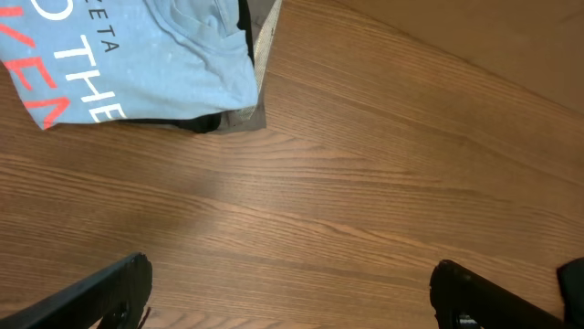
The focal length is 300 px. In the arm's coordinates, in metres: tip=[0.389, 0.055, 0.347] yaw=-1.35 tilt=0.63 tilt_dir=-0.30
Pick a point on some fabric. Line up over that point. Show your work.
Fabric: pixel (108, 60)
Going straight down, the gripper lands at: (208, 205)
Offset right in the image ≈ -0.112 m
Offset up in the image ≈ 0.151 m
Image right, in the arm's axes = (cos(yaw), sin(yaw)) = (cos(-1.35), sin(-1.35)) = (0.219, -0.976)
Image up, in the arm's axes = (-sin(yaw), cos(yaw)) = (0.976, 0.219)
Move = offset right * image right + offset up * image up = -0.112 * (0.219, -0.976) + 0.151 * (0.976, 0.219) = (0.123, 0.142) m
New position = tip + move = (0.389, 0.055) + (0.123, 0.142) = (0.512, 0.197) m
Distance to move = sqrt(0.123^2 + 0.142^2) = 0.188 m
Lined up before the move (within 0.02 m)? 0.188 >= 0.02, so no
